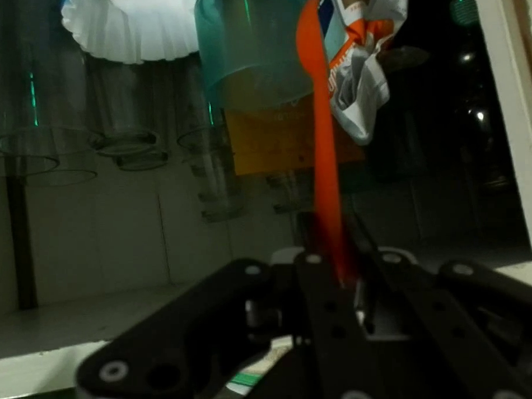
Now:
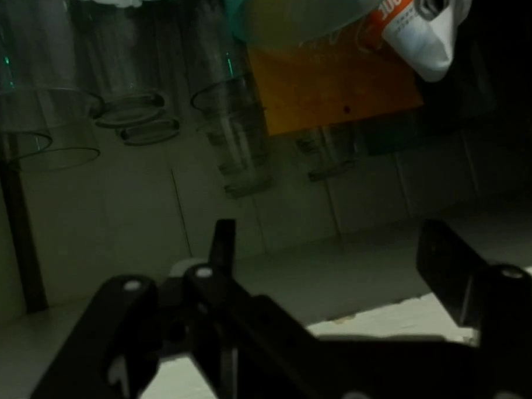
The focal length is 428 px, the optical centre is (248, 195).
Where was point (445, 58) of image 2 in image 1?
[361, 133]
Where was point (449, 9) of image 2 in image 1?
[356, 102]
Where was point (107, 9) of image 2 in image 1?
[115, 64]
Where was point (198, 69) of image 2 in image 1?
[185, 116]
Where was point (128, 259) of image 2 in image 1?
[113, 269]
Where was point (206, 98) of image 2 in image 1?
[190, 138]
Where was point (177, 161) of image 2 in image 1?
[163, 186]
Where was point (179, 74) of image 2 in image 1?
[170, 116]
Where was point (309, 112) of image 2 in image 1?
[270, 159]
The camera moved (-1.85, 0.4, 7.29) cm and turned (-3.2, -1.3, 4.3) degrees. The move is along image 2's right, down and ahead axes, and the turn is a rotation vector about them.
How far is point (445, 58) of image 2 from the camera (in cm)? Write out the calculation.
Match in image 1: (361, 133)
Lens distortion: small
With the camera's turn undone = (361, 133) rotated by (3.2, 1.3, -4.3) degrees = (367, 99)
Shift in x = 367 - 445 = -78 px
Pixels from centre = 367 - 248 = 119 px
Depth = (focal length × move right - pixels from centre × move ahead) / shift = (428 × (-1.85) - 119 × 7.29) / (-78) = (-791.8 - 867.51) / (-78) = -1659.31 / (-78) = 21.3 cm
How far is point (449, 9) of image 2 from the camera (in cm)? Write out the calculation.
Match in image 1: (356, 102)
Lens distortion: small
With the camera's turn undone = (356, 102) rotated by (3.2, 1.3, -4.3) degrees = (360, 68)
Shift in x = 360 - 449 = -89 px
Pixels from centre = 360 - 248 = 112 px
Depth = (focal length × move right - pixels from centre × move ahead) / shift = (428 × (-1.85) - 112 × 7.29) / (-89) = (-791.8 - 816.48) / (-89) = -1608.28 / (-89) = 18.1 cm
